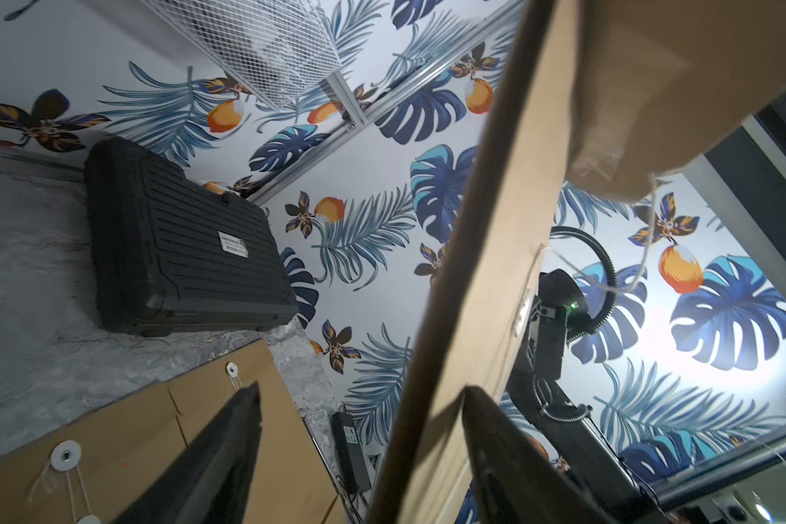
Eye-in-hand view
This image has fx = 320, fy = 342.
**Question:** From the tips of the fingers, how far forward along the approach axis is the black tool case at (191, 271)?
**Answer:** 323 mm

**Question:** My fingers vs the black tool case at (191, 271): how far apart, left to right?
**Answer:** left by 249 mm

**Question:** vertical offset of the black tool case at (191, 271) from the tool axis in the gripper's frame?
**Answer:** down by 176 mm

